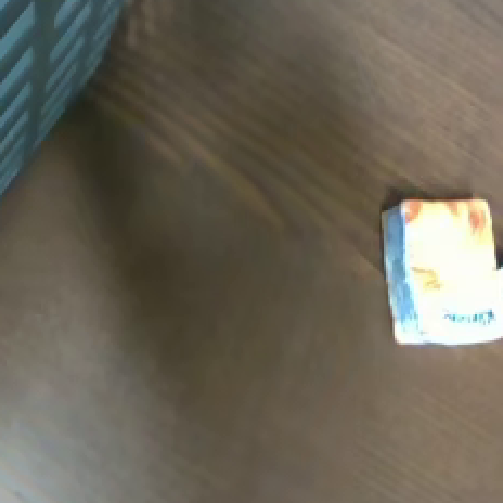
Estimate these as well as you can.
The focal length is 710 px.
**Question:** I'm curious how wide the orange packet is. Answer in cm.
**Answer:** 5.6

